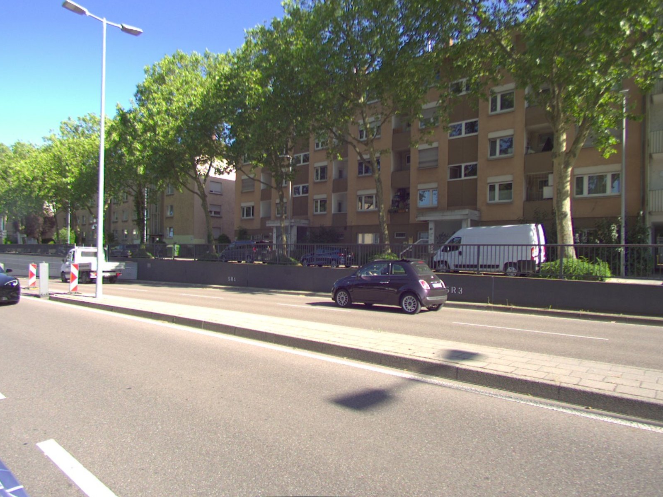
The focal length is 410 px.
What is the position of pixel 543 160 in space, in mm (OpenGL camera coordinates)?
(12287, 4960, -24795)

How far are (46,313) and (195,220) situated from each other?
39.1 meters

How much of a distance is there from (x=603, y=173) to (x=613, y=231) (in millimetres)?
4289

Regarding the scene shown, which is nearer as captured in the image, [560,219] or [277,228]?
[560,219]

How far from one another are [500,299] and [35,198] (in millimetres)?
52427

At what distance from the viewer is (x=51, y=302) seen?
12905 mm

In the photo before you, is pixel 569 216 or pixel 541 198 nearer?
pixel 569 216

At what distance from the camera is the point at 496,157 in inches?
1046

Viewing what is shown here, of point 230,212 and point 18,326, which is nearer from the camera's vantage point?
point 18,326

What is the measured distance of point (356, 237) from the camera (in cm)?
3317

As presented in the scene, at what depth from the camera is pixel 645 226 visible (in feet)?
71.6

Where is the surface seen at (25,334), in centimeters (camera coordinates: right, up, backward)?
(-580, -159, -753)

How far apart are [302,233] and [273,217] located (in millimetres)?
4961

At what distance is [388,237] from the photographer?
25404 millimetres

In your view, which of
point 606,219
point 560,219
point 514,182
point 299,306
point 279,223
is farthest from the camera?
point 279,223

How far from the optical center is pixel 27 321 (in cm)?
913

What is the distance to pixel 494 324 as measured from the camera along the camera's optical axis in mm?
9820

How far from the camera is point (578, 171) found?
23647 mm

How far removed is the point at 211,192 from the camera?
165ft

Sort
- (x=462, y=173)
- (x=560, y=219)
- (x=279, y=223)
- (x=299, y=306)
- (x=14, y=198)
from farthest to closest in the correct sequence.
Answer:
(x=14, y=198) → (x=279, y=223) → (x=462, y=173) → (x=560, y=219) → (x=299, y=306)

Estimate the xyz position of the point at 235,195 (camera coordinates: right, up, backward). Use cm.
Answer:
(-1249, 667, -5288)

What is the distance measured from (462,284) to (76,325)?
29.9 ft

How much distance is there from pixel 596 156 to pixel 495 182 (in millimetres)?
5279
